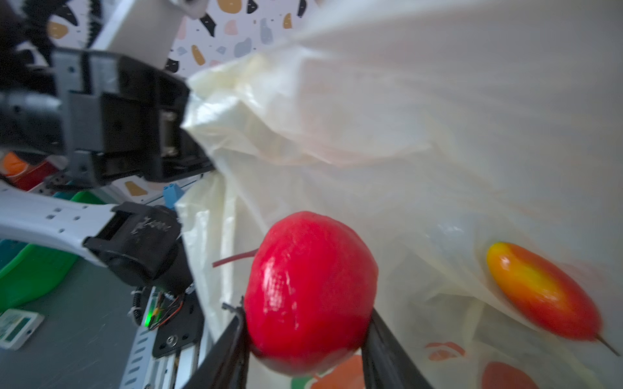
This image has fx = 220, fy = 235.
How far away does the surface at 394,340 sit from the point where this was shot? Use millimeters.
66

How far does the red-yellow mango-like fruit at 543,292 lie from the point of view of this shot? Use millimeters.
171

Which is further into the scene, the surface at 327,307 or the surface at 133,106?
surface at 133,106

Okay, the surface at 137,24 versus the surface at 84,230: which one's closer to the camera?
surface at 137,24

